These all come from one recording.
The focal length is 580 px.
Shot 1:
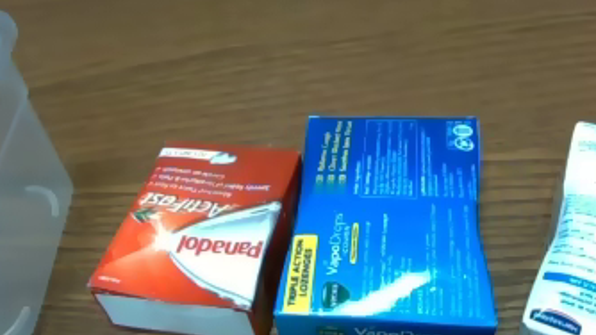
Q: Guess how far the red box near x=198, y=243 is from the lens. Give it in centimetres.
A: 23.7 cm
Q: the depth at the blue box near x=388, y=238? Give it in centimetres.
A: 22.8 cm
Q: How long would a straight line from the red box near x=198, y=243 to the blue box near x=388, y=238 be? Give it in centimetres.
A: 7.7 cm
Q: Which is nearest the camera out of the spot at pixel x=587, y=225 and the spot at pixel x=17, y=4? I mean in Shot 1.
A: The spot at pixel x=587, y=225
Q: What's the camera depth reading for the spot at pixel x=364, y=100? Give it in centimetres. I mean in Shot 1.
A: 33.6 cm
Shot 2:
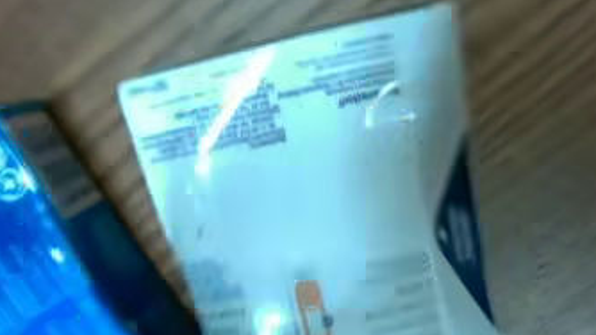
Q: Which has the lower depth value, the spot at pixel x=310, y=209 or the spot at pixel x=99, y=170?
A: The spot at pixel x=310, y=209
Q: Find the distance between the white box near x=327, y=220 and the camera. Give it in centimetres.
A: 14.0 cm
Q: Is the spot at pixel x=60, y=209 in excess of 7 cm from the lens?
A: Yep
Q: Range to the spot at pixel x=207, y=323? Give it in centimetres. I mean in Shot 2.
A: 14.6 cm
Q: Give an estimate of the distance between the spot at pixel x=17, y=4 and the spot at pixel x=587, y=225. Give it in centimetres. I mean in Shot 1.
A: 44.3 cm
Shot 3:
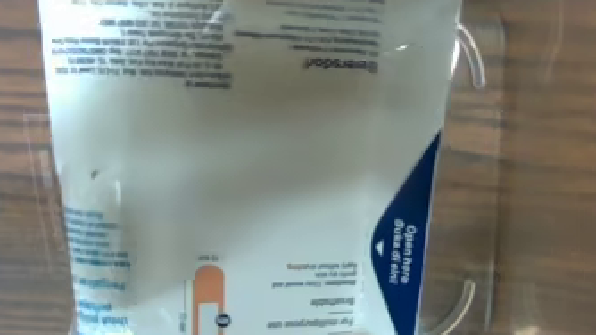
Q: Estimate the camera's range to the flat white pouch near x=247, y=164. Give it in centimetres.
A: 11.6 cm
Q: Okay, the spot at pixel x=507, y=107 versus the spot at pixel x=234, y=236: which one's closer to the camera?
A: The spot at pixel x=234, y=236
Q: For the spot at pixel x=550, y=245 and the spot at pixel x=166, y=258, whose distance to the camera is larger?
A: The spot at pixel x=550, y=245
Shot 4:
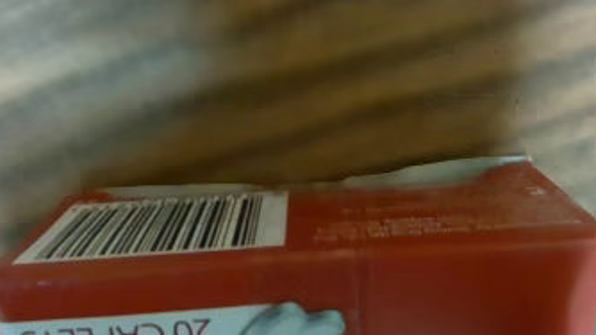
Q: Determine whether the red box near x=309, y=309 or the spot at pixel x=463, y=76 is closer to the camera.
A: The red box near x=309, y=309
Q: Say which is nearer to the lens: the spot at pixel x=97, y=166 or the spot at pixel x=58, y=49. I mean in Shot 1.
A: The spot at pixel x=97, y=166
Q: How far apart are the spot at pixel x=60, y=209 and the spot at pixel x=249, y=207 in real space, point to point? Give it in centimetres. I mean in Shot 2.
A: 6.0 cm
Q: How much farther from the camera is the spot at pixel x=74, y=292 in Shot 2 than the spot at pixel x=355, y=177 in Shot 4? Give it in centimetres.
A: 7.2 cm
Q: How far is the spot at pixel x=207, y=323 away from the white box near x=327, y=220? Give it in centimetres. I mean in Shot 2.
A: 4.1 cm
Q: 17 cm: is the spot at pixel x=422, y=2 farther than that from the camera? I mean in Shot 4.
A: Nope
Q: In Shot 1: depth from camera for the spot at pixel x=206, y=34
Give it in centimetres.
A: 40.4 cm
